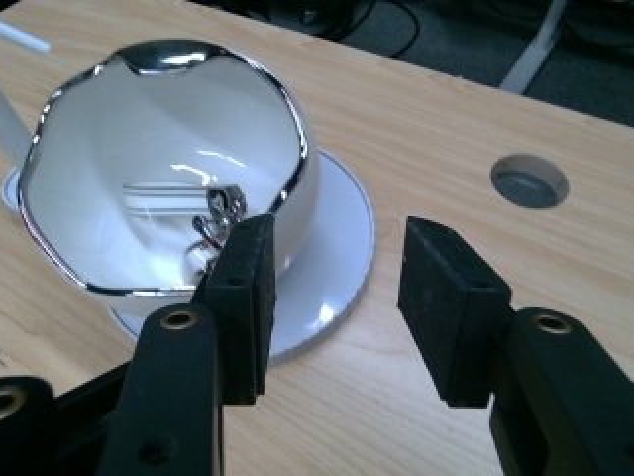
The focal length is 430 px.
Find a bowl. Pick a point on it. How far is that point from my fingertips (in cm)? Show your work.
Where the fingertips would meet: pixel (338, 262), depth ~ 11.2 cm
Bowl: pixel (173, 153), depth ~ 25.1 cm
Forward = object depth - fingertip depth = 25.1 - 11.2 = 13.9 cm
Right of the fingertips ~ -8.5 cm
Down from the fingertips ~ -5.5 cm
Straight-line distance = sqrt(forward**2 + right**2 + down**2) = sqrt(13.9**2 + (-8.5)**2 + (-5.5)**2) = 17.2 cm
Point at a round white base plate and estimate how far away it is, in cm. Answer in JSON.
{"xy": [321, 282], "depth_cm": 23.9}
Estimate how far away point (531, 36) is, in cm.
150.8
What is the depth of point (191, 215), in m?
0.225
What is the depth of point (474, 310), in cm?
7.4
